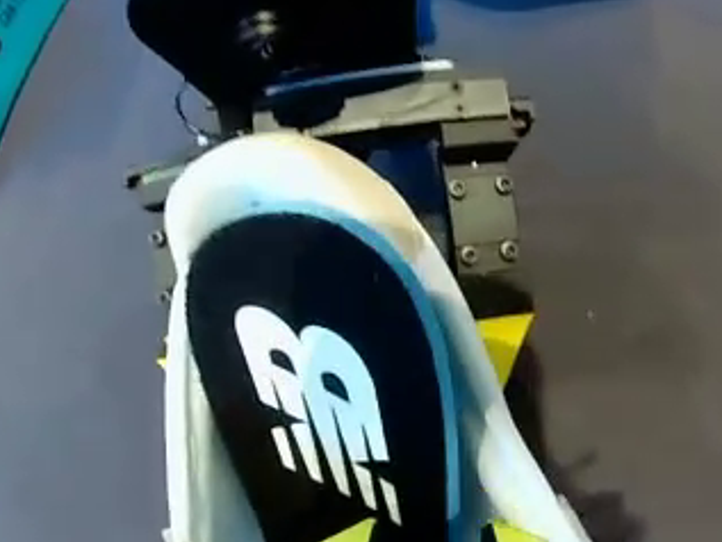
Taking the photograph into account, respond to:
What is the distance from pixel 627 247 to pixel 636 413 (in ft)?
0.241

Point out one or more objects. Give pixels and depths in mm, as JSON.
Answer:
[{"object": "insole", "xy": [315, 383], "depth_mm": 95}]

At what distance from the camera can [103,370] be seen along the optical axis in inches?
8.33

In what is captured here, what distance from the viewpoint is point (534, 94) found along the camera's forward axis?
22.5cm

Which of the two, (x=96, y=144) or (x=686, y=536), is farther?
(x=96, y=144)

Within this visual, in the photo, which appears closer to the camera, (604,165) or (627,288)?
(627,288)

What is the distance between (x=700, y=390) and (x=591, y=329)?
5.8 cm

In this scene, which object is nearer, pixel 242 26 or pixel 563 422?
pixel 242 26

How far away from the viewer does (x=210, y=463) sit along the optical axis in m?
0.099

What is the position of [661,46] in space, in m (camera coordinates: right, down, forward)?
(0.172, -0.145, 0.228)

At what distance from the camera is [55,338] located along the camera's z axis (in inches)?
8.81

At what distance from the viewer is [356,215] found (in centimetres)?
8.5

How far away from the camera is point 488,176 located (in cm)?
13.8

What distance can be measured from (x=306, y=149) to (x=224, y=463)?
71mm

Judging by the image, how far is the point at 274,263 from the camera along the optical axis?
0.089 meters

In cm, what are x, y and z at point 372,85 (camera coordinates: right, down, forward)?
(0.2, -5.5, 13.5)

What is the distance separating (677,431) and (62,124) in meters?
0.405

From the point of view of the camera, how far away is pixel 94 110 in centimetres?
28.1
